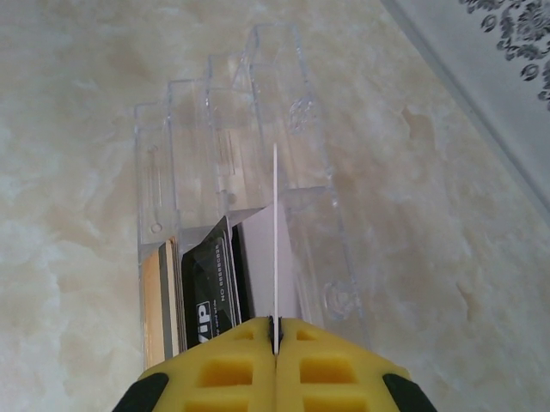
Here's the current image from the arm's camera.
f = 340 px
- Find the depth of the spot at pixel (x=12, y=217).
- Approximately 0.216 m.
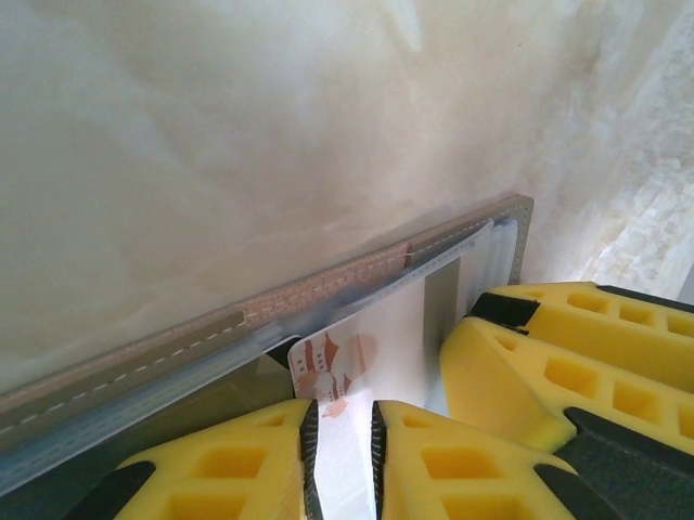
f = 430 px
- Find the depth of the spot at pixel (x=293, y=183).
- Approximately 0.077 m.
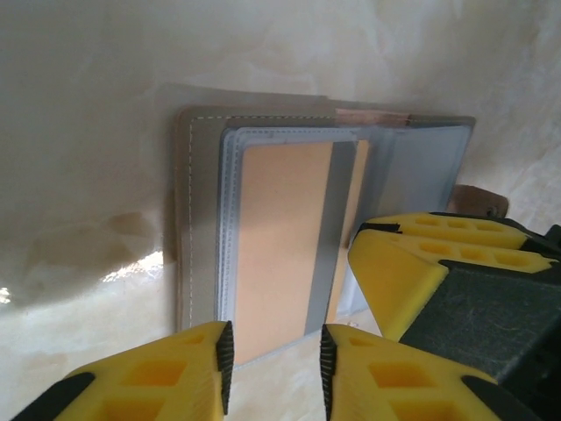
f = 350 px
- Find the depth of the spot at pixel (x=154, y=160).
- Approximately 0.095 m.
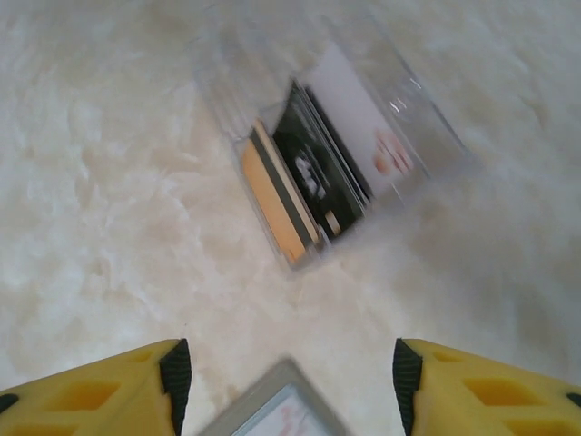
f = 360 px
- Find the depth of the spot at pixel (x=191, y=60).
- Approximately 0.310 m.
